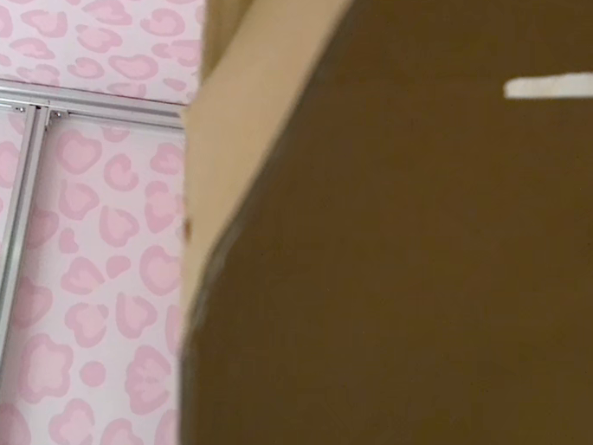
**Question:** Please report the distance between the lens and point x=118, y=17. Measure in cm. Roughly is fine. Tell me briefly.
**Answer:** Somewhere near 69 centimetres.

**Question:** what is distance of point x=253, y=196 to the camera
Measure in cm. Roughly is fine. Tell me briefly.
**Answer:** Looks like 7 centimetres.

**Question:** Could you tell me how far apart point x=87, y=121 and point x=118, y=17 really are, in cm? Roughly is fine. Tell me briefly.
**Answer:** Somewhere around 23 centimetres.

**Question:** Need depth of point x=140, y=294 from the camera. Measure in cm. Roughly is fine. Tell me briefly.
**Answer:** That's 84 centimetres.

**Question:** Looking at this photo, what's the depth of point x=111, y=303, in cm? Roughly is fine. Tell me briefly.
**Answer:** Roughly 83 centimetres.

**Question:** For this image, is the camera closer to point x=109, y=275 or not, when compared with point x=98, y=26? True or false?
**Answer:** False.

**Question:** Give me the depth of point x=87, y=121. Measure in cm. Roughly is fine. Tell me briefly.
**Answer:** That's 88 centimetres.

